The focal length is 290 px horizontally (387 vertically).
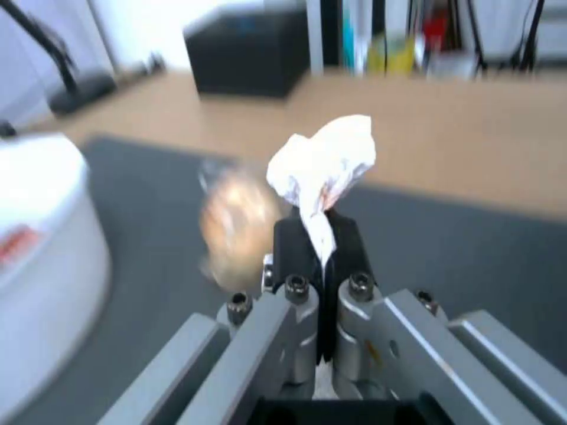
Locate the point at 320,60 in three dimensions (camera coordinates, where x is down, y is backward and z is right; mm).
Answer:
(-280, -705, 89)

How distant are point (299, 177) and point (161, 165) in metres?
0.362

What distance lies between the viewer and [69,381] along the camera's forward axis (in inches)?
9.44

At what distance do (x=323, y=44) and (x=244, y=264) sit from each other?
57.9cm

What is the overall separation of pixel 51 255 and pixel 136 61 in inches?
28.37

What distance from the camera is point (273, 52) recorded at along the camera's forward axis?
0.456 metres

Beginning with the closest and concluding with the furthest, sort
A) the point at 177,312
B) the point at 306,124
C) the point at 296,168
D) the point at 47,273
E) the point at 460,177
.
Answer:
the point at 296,168 < the point at 47,273 < the point at 177,312 < the point at 460,177 < the point at 306,124

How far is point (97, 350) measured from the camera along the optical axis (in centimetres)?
25.3

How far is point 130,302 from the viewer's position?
279 millimetres

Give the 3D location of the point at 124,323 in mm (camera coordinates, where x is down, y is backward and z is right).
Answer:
(77, -265, -147)

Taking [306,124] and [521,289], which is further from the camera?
[306,124]

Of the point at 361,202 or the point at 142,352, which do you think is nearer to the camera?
the point at 142,352

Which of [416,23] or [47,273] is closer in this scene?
[47,273]

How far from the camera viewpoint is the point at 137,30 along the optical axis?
0.744 m

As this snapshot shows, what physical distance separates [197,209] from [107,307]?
12.0 cm

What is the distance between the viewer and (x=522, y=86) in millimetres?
391

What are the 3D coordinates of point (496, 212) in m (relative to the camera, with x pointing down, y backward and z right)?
(0.000, -0.265, 0.197)

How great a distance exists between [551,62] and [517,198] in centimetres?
262.9

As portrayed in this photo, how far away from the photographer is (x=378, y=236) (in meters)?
0.272

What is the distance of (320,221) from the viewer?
114mm

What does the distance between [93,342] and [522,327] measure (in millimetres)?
346

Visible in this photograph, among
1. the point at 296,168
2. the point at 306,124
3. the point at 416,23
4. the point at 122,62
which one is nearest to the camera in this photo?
the point at 296,168

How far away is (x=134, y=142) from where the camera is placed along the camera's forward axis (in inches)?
19.37
